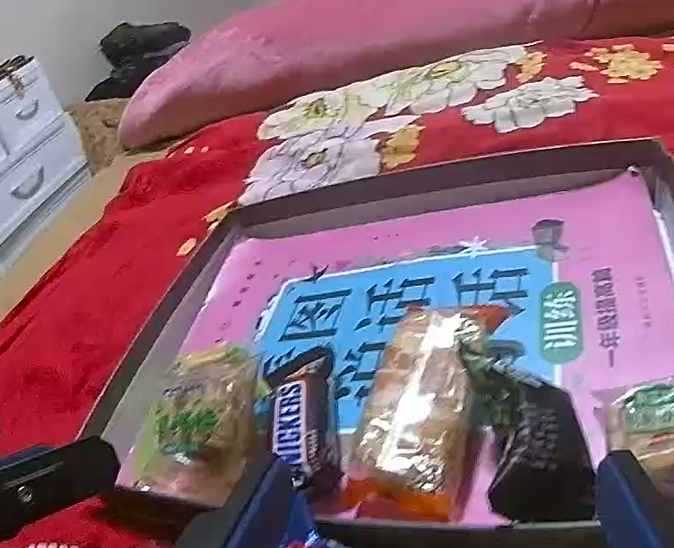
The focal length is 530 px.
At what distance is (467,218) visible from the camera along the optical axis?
315 mm

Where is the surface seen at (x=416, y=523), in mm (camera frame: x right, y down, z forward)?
(22, 76, 147)

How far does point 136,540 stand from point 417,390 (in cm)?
15.8

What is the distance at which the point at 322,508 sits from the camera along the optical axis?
0.632 feet

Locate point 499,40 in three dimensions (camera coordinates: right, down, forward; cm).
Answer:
(17.8, -28.0, 56.3)

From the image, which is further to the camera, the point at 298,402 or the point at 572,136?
the point at 572,136

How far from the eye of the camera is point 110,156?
1.628m

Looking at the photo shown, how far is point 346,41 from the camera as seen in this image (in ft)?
2.080

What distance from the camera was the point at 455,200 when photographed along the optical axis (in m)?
0.331

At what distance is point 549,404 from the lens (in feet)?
0.493

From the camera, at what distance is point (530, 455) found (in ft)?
0.447

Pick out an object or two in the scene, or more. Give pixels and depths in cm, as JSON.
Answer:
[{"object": "pink booklet", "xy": [627, 253], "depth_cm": 23.4}]

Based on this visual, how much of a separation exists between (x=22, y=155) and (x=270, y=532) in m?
1.684

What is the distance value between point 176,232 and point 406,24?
0.375 metres

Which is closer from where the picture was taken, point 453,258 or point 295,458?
point 295,458

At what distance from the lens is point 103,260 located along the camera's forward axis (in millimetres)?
502

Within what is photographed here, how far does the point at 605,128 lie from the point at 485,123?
9.1 cm

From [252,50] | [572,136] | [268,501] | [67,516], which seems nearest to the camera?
[268,501]
